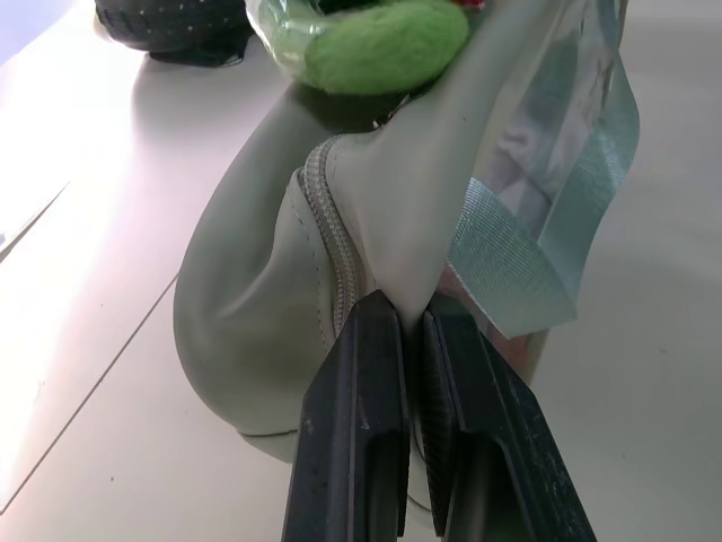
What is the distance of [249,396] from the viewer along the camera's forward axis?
11.1 cm

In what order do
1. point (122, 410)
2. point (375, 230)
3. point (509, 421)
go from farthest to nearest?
point (122, 410) → point (375, 230) → point (509, 421)

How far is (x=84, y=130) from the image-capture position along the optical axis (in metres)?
0.39

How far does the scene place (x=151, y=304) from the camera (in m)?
0.28

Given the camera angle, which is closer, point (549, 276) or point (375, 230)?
point (375, 230)

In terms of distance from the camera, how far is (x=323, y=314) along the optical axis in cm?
10.3

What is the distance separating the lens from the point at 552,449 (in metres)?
0.06

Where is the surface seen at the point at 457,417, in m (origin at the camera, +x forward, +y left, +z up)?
(0.062, -0.013, -0.020)

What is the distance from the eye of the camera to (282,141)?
0.372ft

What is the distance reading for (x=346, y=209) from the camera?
0.316 feet

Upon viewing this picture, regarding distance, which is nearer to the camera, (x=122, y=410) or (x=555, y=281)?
(x=555, y=281)

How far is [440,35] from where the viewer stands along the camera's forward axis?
3.79 inches

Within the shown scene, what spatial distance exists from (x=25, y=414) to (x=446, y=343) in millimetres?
277

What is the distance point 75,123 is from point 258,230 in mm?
397

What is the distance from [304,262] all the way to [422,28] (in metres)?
0.06

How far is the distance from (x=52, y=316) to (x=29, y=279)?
45 mm

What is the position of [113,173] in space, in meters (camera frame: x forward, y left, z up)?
(0.353, 0.198, 0.079)

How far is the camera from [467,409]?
6.2cm

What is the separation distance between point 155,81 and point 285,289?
406 mm

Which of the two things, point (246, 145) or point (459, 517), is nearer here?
point (459, 517)

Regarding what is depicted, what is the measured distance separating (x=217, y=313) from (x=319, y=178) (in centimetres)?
4.0

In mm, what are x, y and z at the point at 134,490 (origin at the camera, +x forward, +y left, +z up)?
(216, 111, -107)

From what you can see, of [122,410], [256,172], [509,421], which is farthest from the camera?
[122,410]
